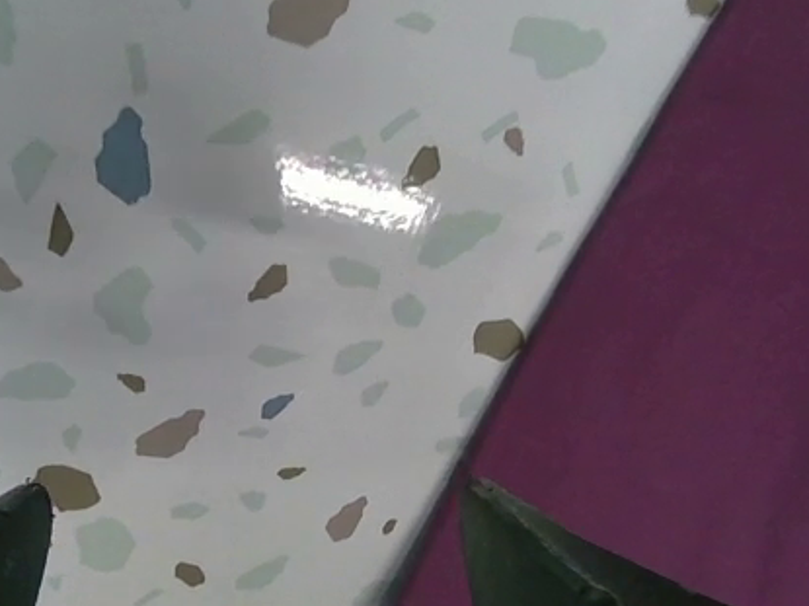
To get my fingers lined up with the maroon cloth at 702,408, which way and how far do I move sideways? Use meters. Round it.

Right 0.16 metres

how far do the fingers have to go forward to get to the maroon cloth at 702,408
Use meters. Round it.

Around 0.09 metres

